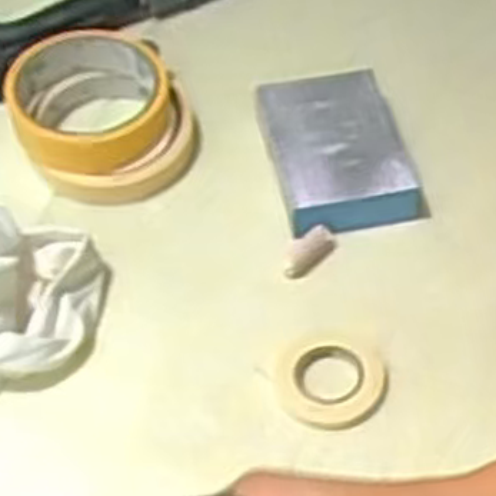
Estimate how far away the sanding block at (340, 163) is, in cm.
60.5
